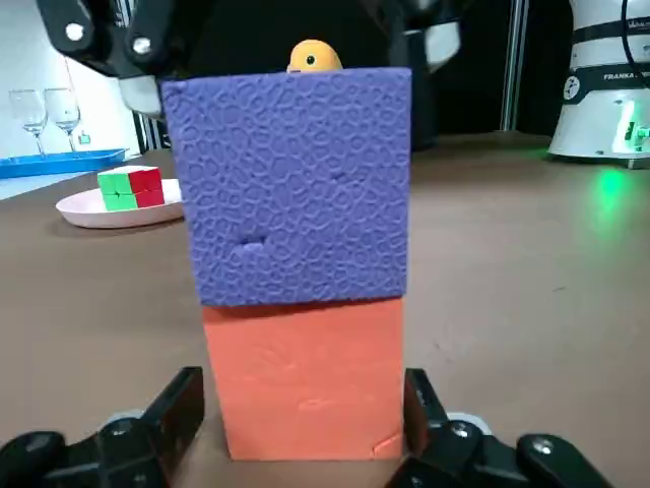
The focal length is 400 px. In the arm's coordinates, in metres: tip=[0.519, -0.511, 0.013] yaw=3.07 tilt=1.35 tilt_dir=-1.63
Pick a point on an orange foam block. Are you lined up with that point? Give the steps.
Orange foam block: pixel (304, 377)
Going straight down, the gripper lands at: (309, 407)
Error right in the image ≈ 0.003 m
Error up in the image ≈ -0.024 m, after correcting for the viewing angle (in raw pixels, the point is above the landing spot)
Image right, in the arm's axes = (cos(yaw), sin(yaw)) = (cos(3.07), sin(3.07)) = (-0.997, 0.072)
Image up, in the arm's axes = (-sin(yaw), cos(yaw)) = (-0.072, -0.997)
Move = error right × image right + error up × image up = 0.003 × (-0.997, 0.072) + (-0.024) × (-0.072, -0.997) = (-0.001, 0.024) m
New position = tip + move = (0.519, -0.511) + (-0.001, 0.024) = (0.518, -0.487) m
Length of the move = √((-0.001)² + 0.024²) = 0.024 m
Lined up (within 0.02 m)? 0.024 ≥ 0.02, so no
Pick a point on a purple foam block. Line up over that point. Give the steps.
Purple foam block: pixel (296, 183)
Going straight down, the gripper lands at: (309, 407)
Error right in the image ≈ 0.007 m, after correcting for the viewing angle (in raw pixels, the point is left of the landing spot)
Error up in the image ≈ -0.024 m, after correcting for the viewing angle (in raw pixels, the point is above the landing spot)
Image right, in the arm's axes = (cos(yaw), sin(yaw)) = (cos(3.07), sin(3.07)) = (-0.997, 0.072)
Image up, in the arm's axes = (-sin(yaw), cos(yaw)) = (-0.072, -0.997)
Move = error right × image right + error up × image up = 0.007 × (-0.997, 0.072) + (-0.024) × (-0.072, -0.997) = (-0.005, 0.024) m
New position = tip + move = (0.519, -0.511) + (-0.005, 0.024) = (0.514, -0.487) m
Length of the move = √((-0.005)² + 0.024²) = 0.025 m
Lined up before moving (within 0.02 m)? 0.025 ≥ 0.02, so no
